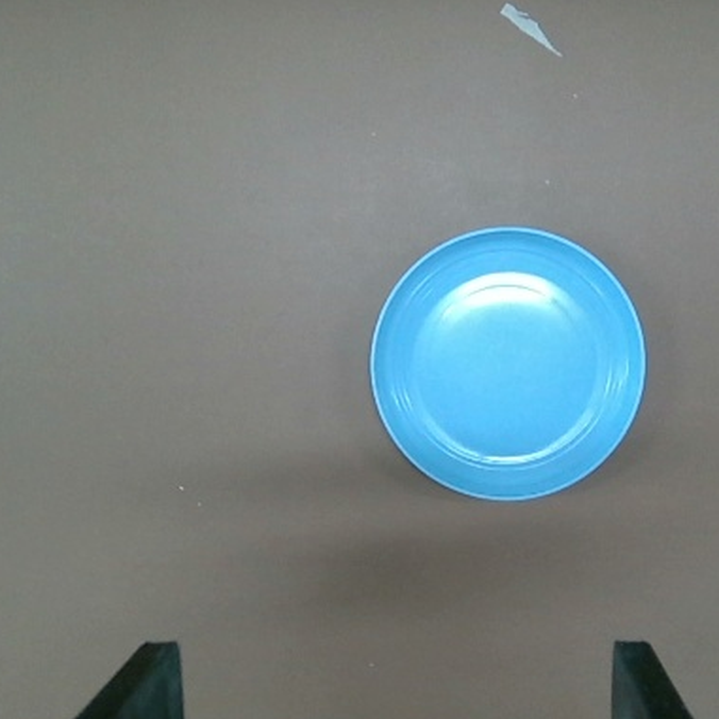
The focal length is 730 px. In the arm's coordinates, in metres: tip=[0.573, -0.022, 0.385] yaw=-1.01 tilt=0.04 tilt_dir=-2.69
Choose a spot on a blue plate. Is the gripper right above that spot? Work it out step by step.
Blue plate: pixel (508, 346)
Where the gripper would land: (434, 399)
Offset right in the image ≈ 0.055 m
Offset up in the image ≈ 0.039 m
Image right, in the arm's axes = (cos(yaw), sin(yaw)) = (cos(-1.01), sin(-1.01)) = (0.532, -0.847)
Image up, in the arm's axes = (-sin(yaw), cos(yaw)) = (0.847, 0.532)
Move = offset right × image right + offset up × image up = 0.055 × (0.532, -0.847) + 0.039 × (0.847, 0.532) = (0.062, -0.026) m
Target = tip + move = (0.573, -0.022) + (0.062, -0.026) = (0.635, -0.048) m
Length of the move = √(0.062² + (-0.026)²) = 0.067 m
Lined up (within 0.02 m)? 0.067 ≥ 0.02, so no
